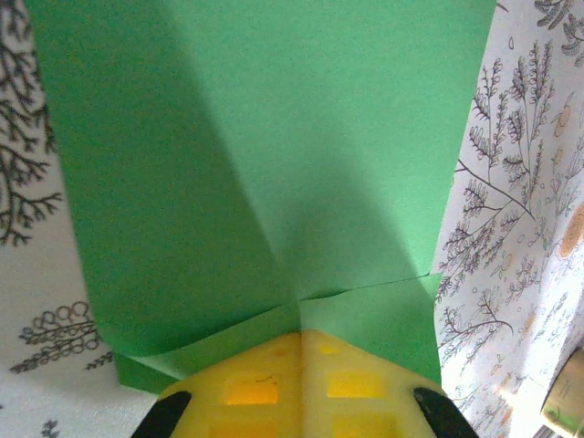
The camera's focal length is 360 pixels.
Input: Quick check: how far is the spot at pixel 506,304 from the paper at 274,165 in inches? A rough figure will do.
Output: 7in
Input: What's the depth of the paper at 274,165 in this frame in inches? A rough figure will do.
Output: 3in
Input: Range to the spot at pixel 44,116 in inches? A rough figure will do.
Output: 2in
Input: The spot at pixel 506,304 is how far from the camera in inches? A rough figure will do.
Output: 8in
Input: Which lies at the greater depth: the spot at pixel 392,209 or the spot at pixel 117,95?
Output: The spot at pixel 392,209
